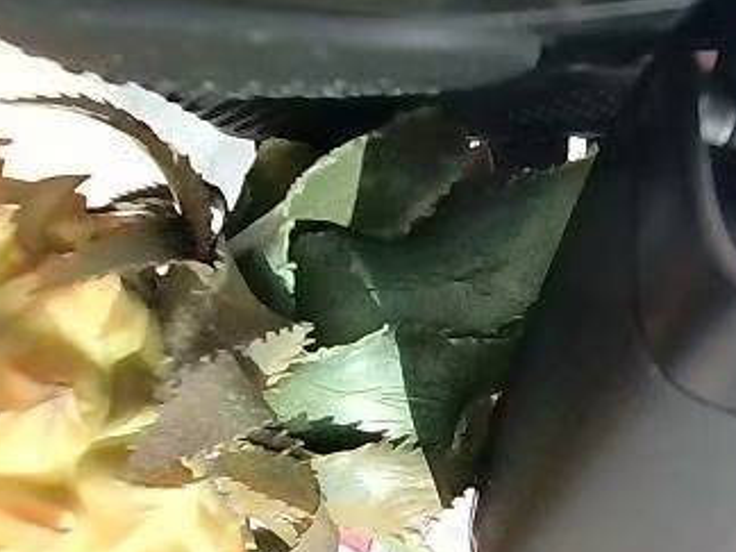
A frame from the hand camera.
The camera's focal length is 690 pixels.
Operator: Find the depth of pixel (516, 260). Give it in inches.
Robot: Close to 2.9 inches.
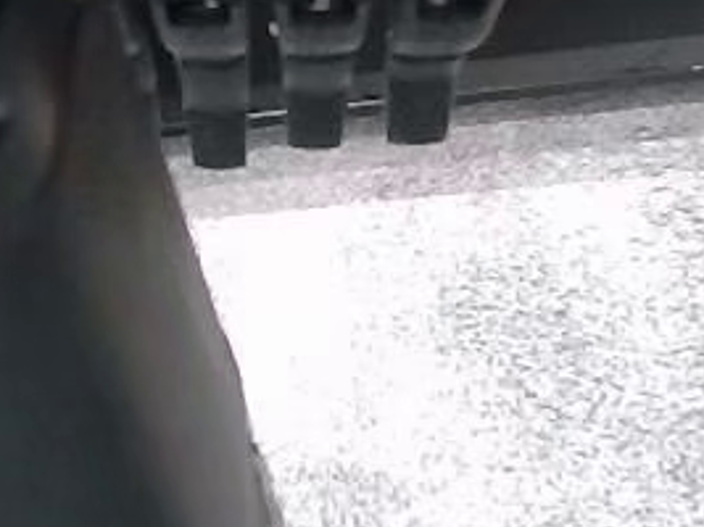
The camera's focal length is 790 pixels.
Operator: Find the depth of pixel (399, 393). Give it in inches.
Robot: Close to 19.0 inches.
